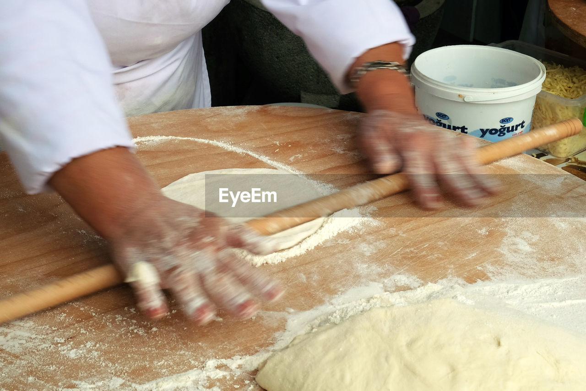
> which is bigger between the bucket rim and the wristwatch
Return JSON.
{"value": "bucket rim"}
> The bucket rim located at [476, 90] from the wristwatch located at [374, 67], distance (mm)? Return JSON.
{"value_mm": 185}
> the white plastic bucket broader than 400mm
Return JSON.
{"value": false}
